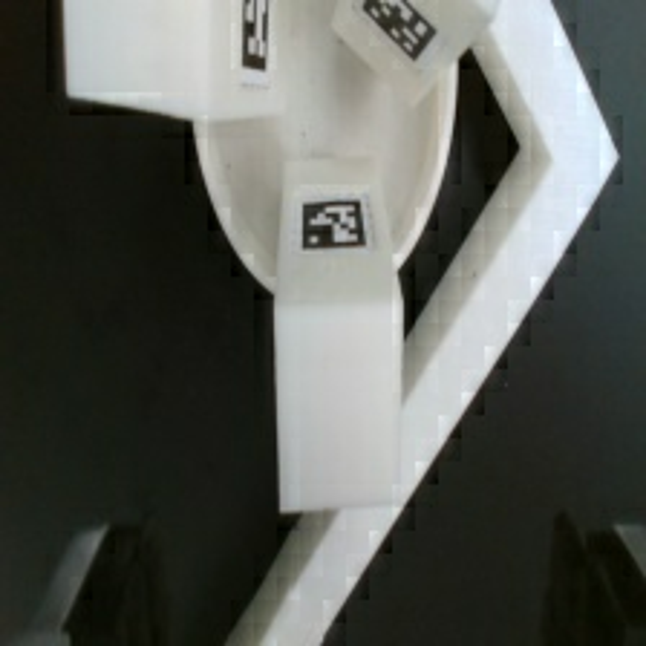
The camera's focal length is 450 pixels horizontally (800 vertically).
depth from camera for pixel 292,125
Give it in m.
About 0.194 m.

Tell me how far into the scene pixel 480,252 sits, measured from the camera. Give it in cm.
19.7 cm from the camera.

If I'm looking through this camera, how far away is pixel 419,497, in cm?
I'd say 23.5 cm.

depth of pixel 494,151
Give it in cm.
I'd estimate 20.7 cm.

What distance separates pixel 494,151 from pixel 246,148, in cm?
approx 11.1 cm

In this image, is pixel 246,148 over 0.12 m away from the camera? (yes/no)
yes

